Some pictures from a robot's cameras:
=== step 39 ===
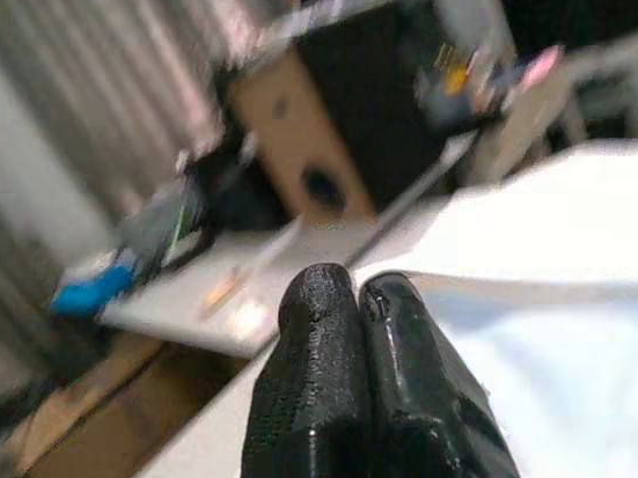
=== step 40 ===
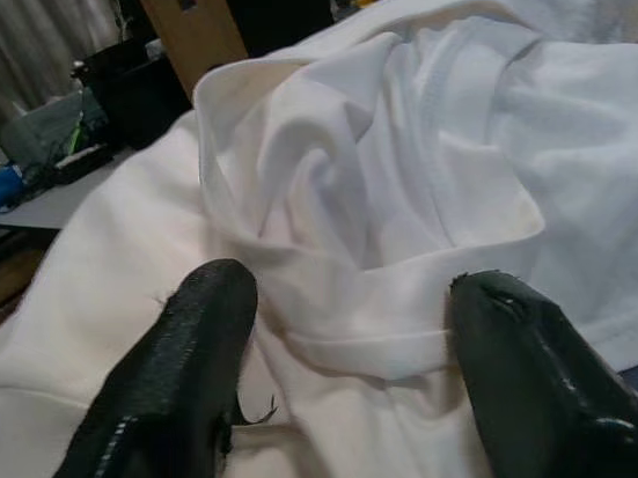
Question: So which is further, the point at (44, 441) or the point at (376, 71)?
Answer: the point at (376, 71)

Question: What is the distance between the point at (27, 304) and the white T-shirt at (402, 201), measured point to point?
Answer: around 11 centimetres

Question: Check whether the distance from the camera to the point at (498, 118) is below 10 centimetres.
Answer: no

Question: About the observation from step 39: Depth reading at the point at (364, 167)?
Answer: around 87 centimetres

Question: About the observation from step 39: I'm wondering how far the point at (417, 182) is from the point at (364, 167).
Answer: around 13 centimetres

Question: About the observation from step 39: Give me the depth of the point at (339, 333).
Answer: around 7 centimetres

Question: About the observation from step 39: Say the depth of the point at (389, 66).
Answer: around 90 centimetres

